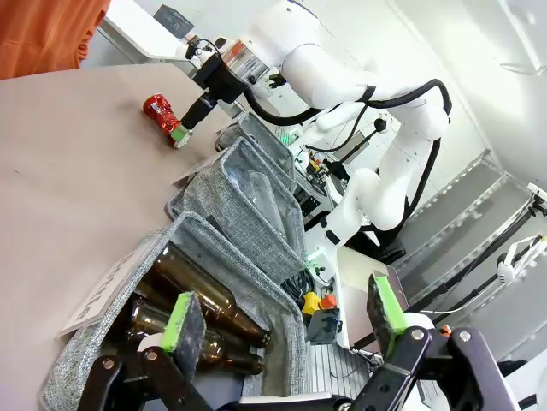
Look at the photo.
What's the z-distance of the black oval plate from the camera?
Not in the image
Give a pixel on the red can, and its distance along the optical axis in meters.
(x=161, y=113), 0.60 metres
How much greater is the camera distance to point (x=326, y=265) than to point (x=334, y=95)?
0.53 metres
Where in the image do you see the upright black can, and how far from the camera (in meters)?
No upright black can in this image
